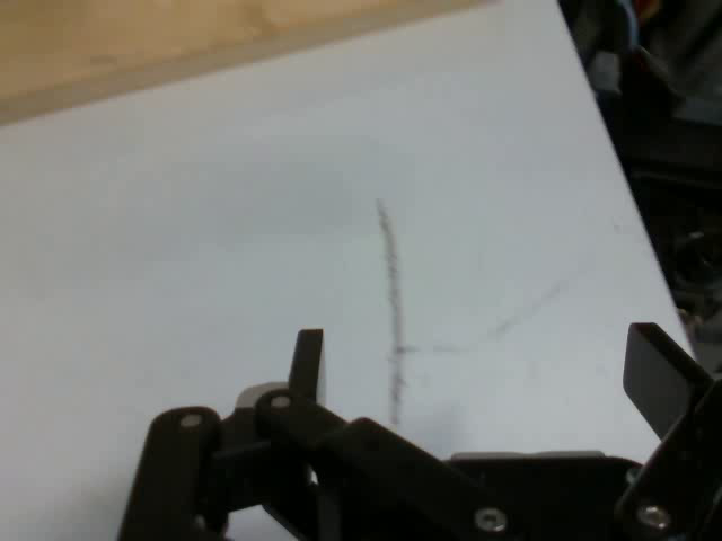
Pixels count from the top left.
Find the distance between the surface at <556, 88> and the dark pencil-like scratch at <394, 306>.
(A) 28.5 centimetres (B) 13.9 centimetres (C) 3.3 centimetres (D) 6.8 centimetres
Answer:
(B)
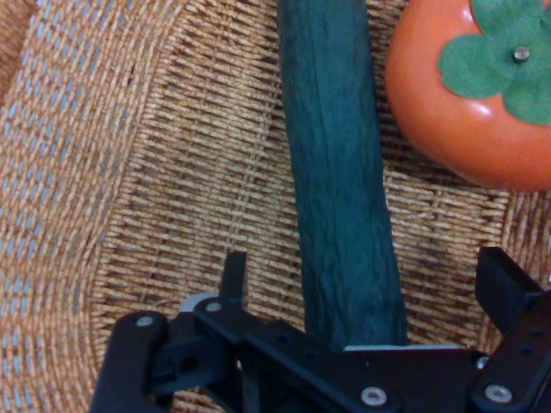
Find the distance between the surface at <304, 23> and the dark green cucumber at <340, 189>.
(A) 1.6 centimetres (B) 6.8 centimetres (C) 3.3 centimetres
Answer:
(B)
